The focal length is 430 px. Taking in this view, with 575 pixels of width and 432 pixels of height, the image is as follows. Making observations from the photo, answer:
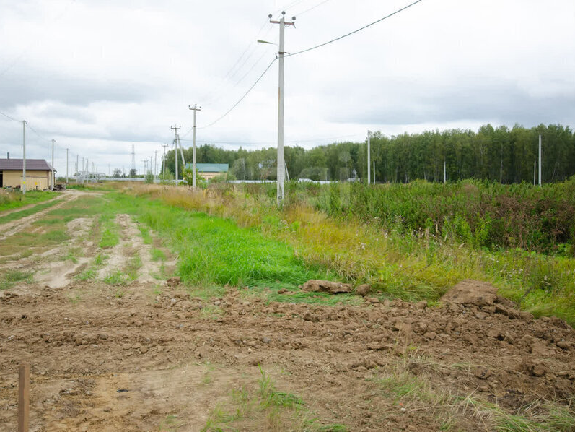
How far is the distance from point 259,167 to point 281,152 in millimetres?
55219

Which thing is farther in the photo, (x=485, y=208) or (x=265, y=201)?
(x=265, y=201)

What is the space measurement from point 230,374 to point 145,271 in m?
4.95

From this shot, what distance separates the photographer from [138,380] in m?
3.62

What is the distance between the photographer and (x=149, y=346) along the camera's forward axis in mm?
4352

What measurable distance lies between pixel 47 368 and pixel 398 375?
3.08 metres

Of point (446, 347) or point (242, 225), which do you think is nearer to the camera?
point (446, 347)

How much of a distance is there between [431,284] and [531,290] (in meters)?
1.56

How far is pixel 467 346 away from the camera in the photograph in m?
4.49

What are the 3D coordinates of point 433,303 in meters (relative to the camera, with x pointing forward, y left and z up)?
(5.96, -1.99, -1.20)

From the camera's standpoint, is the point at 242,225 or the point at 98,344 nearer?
the point at 98,344

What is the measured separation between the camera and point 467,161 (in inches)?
2711

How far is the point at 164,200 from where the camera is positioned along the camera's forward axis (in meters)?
28.1

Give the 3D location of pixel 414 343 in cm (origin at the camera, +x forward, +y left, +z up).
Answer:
(452, -132, -132)

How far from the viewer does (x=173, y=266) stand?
8604 millimetres

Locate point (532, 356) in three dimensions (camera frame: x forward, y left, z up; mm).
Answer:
(4270, -2374, -1365)

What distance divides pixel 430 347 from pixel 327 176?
68.6 metres

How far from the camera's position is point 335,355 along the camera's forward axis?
166 inches

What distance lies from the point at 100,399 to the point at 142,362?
0.72 m

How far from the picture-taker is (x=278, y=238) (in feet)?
33.9

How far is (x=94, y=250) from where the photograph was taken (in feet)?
34.0

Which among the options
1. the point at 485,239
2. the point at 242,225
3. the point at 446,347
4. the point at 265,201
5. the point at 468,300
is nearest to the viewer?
the point at 446,347

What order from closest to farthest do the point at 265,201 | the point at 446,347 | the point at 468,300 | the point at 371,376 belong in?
the point at 371,376 < the point at 446,347 < the point at 468,300 < the point at 265,201
